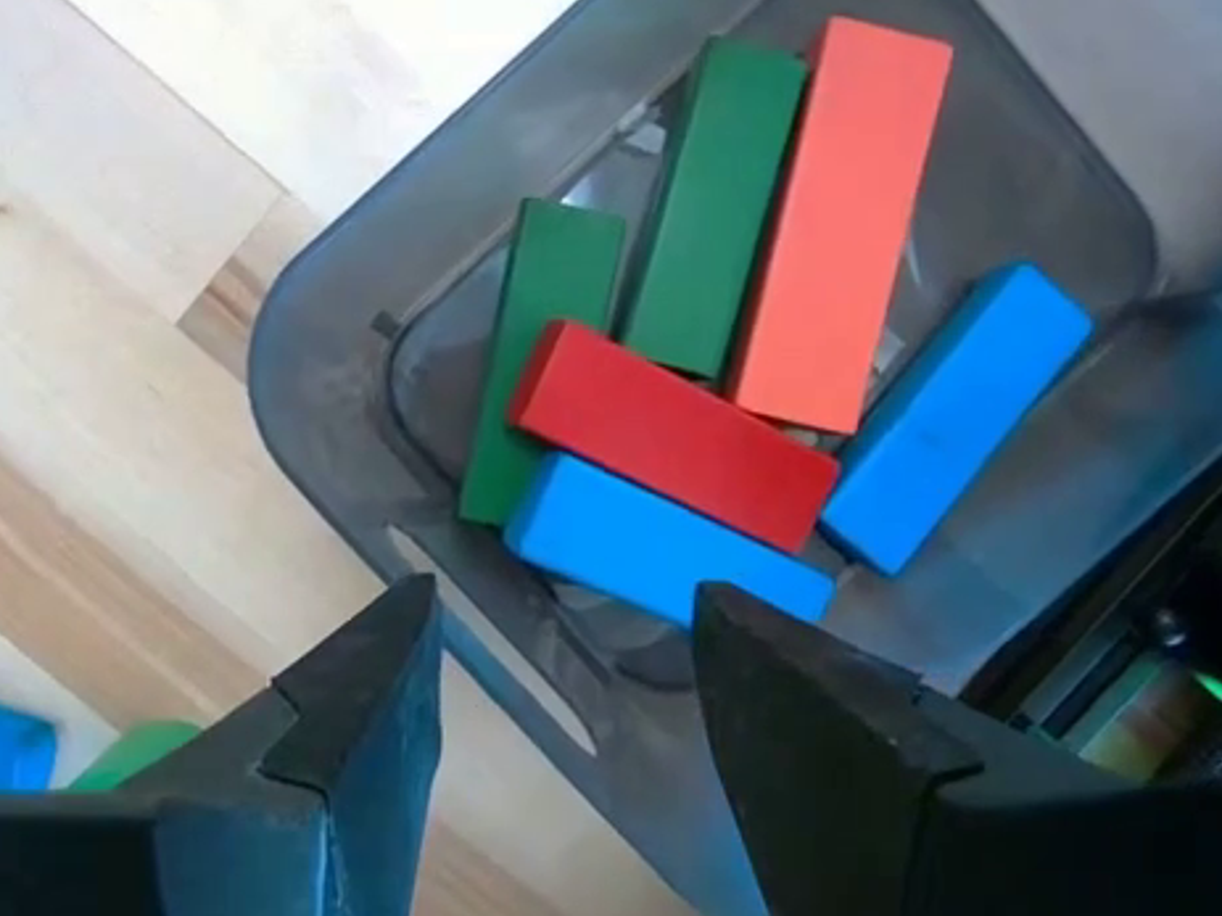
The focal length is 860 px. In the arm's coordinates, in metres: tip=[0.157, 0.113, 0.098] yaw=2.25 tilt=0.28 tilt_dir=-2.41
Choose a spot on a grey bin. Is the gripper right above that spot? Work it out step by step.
Grey bin: at (381, 304)
Going straight down, the gripper lands at: (544, 527)
Gap right in the image ~ -0.039 m
Gap up in the image ~ 0.051 m
Image right, in the arm's axes = (cos(yaw), sin(yaw)) = (cos(2.25), sin(2.25)) = (-0.628, 0.778)
Image up, in the arm's axes = (-sin(yaw), cos(yaw)) = (-0.778, -0.628)
Move = gap right * image right + gap up * image up = -0.039 * (-0.628, 0.778) + 0.051 * (-0.778, -0.628) = (-0.015, -0.062) m
New position = tip + move = (0.157, 0.113) + (-0.015, -0.062) = (0.142, 0.051) m
Length of the move = sqrt((-0.015)**2 + (-0.062)**2) = 0.064 m
Lined up (within 0.02 m)? 0.064 >= 0.02, so no
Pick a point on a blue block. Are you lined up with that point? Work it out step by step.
Blue block: at (962, 397)
Going straight down, the gripper lands at: (544, 527)
Gap right in the image ~ 0.096 m
Gap up in the image ~ 0.028 m
Image right, in the arm's axes = (cos(yaw), sin(yaw)) = (cos(2.25), sin(2.25)) = (-0.628, 0.778)
Image up, in the arm's axes = (-sin(yaw), cos(yaw)) = (-0.778, -0.628)
Move = gap right * image right + gap up * image up = 0.096 * (-0.628, 0.778) + 0.028 * (-0.778, -0.628) = (-0.082, 0.057) m
New position = tip + move = (0.157, 0.113) + (-0.082, 0.057) = (0.075, 0.170) m
Length of the move = sqrt((-0.082)**2 + 0.057**2) = 0.100 m
Lined up (within 0.02 m)? 0.100 >= 0.02, so no
